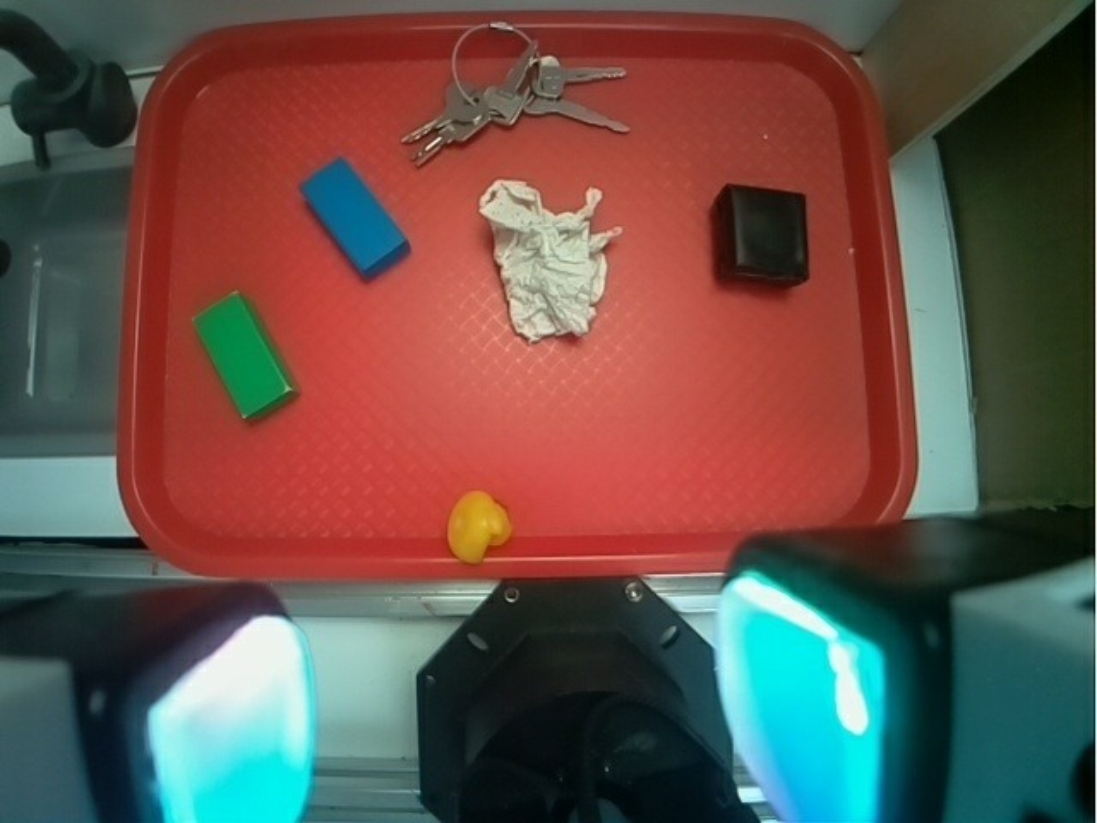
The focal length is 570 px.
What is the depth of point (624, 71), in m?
0.30
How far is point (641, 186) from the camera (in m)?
0.30
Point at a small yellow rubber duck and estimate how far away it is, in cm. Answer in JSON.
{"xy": [479, 525], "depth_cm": 26.1}
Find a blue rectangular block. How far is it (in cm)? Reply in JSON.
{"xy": [357, 218], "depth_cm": 28.1}
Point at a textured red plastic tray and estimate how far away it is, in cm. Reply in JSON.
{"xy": [513, 462], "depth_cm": 28.6}
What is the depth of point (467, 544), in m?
0.26
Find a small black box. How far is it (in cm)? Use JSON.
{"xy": [761, 235], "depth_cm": 27.3}
